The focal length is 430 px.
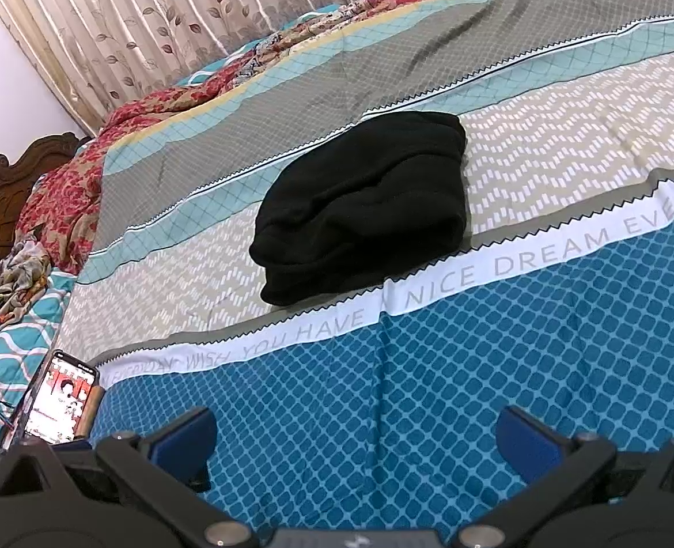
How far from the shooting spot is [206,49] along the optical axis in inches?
47.22

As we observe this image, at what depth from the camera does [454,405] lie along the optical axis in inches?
9.82

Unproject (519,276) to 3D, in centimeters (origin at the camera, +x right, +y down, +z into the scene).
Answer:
(13.3, 0.0, 29.7)

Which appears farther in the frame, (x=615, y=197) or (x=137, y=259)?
(x=137, y=259)

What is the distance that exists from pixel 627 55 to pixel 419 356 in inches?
18.45

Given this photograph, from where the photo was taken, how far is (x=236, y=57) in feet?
3.800

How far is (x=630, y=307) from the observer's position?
0.743 ft

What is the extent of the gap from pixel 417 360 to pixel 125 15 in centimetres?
142.8

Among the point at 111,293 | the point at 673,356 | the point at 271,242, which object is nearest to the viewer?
the point at 673,356

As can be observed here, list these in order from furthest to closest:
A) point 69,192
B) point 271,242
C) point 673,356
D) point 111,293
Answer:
1. point 69,192
2. point 111,293
3. point 271,242
4. point 673,356

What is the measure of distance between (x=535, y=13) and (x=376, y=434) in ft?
1.956

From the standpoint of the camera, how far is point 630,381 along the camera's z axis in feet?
0.640

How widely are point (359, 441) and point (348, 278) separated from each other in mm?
155

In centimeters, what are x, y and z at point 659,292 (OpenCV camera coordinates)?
(20.7, 0.7, 22.0)

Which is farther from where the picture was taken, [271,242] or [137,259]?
[137,259]

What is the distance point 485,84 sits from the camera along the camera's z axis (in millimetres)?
496

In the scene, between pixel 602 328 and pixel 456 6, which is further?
pixel 456 6

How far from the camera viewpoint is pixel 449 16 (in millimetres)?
601

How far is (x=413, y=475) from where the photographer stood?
229 mm

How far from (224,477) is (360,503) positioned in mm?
125

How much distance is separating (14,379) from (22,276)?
258mm

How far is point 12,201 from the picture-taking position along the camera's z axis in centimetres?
101.6

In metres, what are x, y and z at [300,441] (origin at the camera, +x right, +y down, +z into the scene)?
(-0.027, 0.118, 0.289)
